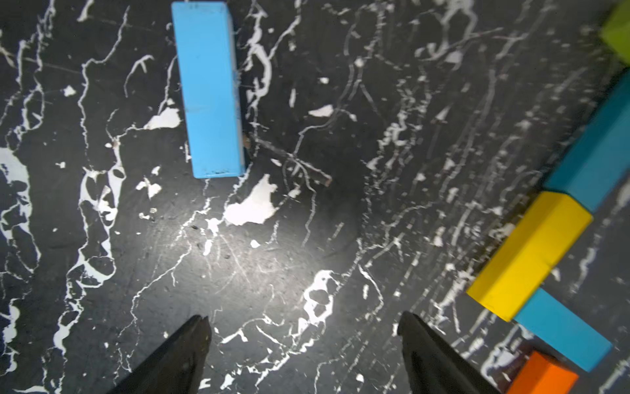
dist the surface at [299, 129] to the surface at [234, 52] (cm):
6
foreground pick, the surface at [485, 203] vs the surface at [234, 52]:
surface at [234, 52]
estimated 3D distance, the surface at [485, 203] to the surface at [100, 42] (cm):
27
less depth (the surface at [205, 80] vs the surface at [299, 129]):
surface at [205, 80]
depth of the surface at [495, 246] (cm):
17
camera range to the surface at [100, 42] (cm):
13
